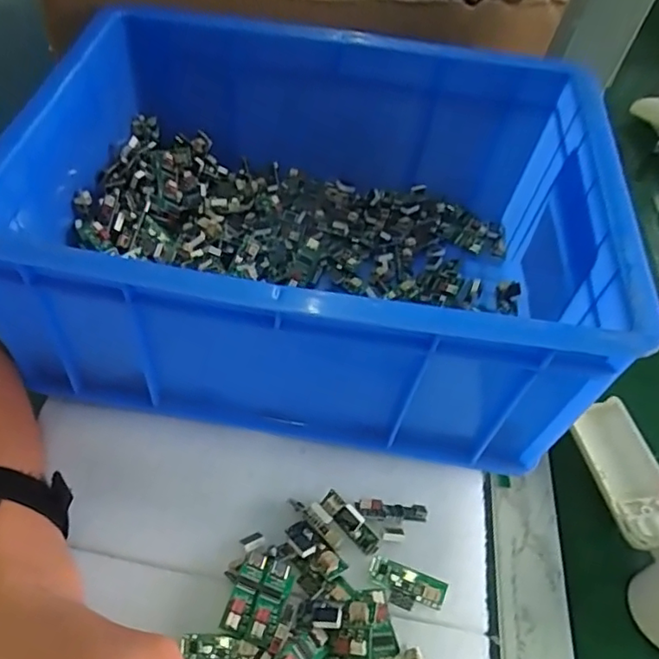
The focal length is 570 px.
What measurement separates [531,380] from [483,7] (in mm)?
327

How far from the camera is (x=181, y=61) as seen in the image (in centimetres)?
43.9

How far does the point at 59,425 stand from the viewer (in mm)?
326

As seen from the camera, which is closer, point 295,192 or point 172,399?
point 172,399

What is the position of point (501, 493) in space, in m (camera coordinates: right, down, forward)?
(0.112, 0.109, 0.375)

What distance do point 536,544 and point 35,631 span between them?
291 mm

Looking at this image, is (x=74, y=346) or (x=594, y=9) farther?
(x=594, y=9)

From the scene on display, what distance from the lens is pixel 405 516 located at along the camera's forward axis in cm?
30.9

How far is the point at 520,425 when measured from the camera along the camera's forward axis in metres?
0.32

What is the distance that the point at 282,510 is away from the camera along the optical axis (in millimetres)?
304

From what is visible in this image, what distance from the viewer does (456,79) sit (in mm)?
430

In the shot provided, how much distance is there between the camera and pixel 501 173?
19.08 inches

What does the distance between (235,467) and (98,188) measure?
8.86 inches

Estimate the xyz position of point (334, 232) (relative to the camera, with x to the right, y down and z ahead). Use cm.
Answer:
(0.2, -7.3, 45.6)

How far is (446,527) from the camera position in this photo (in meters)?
0.31

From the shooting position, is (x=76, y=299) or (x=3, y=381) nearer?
(x=76, y=299)

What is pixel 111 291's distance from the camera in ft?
0.88

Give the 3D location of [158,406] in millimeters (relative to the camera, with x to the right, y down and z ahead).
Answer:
(-107, 48, 340)

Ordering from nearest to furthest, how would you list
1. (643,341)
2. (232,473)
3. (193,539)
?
1. (643,341)
2. (193,539)
3. (232,473)

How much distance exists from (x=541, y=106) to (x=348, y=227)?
6.00 inches

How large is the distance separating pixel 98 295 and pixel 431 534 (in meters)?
0.21

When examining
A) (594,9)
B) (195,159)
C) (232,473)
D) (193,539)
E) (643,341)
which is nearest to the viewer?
(643,341)
